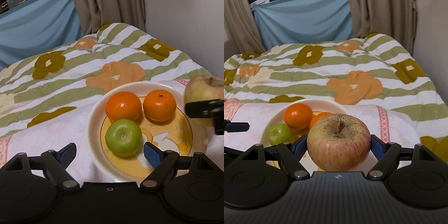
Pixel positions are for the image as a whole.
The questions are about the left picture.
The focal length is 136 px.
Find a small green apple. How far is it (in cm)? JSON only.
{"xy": [123, 137], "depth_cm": 17.7}
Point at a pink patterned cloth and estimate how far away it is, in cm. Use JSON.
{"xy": [43, 133], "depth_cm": 26.1}
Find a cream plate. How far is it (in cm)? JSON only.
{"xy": [94, 115], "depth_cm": 23.1}
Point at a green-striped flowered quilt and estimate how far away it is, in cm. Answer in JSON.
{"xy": [76, 70], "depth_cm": 68.3}
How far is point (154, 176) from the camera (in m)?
0.07
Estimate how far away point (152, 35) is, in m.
1.13
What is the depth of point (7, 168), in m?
0.07
